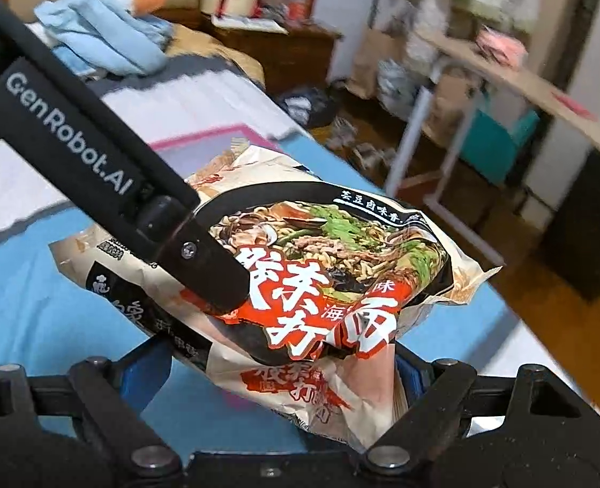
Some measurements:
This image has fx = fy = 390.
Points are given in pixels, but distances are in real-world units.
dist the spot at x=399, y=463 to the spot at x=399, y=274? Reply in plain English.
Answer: 8.6 cm
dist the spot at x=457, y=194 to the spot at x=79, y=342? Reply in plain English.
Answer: 136.4 cm
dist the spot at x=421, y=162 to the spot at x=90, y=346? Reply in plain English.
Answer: 142.7 cm
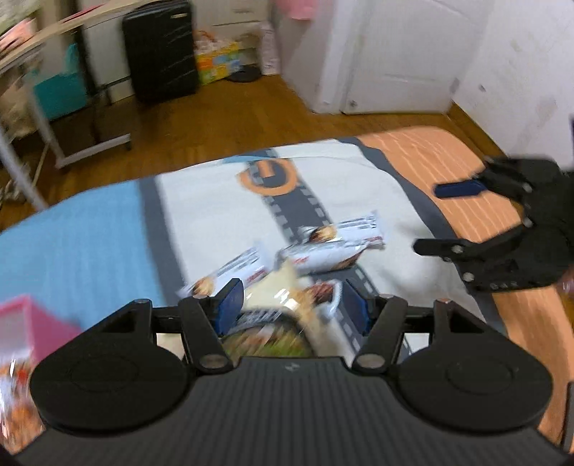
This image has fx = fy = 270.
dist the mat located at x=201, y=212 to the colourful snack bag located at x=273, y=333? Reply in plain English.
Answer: 18.1 cm
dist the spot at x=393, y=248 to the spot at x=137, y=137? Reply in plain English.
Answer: 109.0 cm
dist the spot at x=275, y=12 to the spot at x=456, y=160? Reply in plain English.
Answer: 125.7 cm
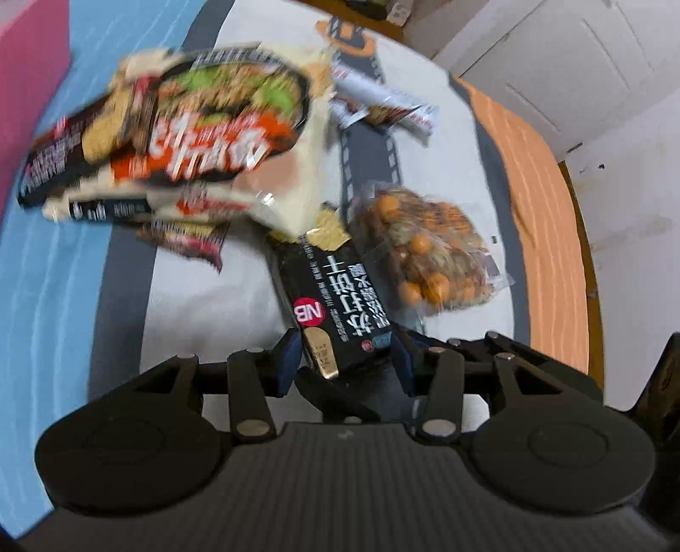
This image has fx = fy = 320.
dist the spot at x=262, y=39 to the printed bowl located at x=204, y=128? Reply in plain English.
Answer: 18.9 cm
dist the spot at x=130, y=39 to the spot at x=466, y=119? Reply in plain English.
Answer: 37.5 cm
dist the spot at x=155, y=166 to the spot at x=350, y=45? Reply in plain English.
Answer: 27.9 cm
